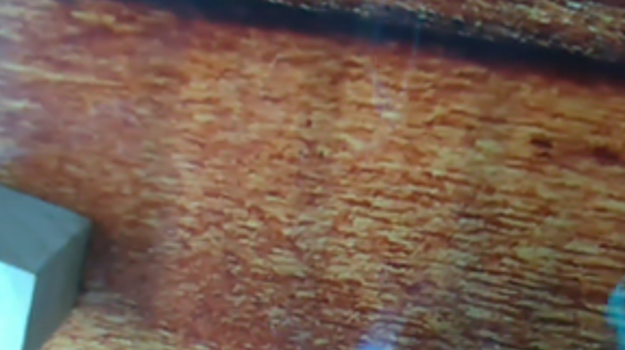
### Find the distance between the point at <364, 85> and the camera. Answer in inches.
around 8.9 inches

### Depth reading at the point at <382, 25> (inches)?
around 8.7 inches

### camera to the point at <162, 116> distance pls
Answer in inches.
around 9.4 inches

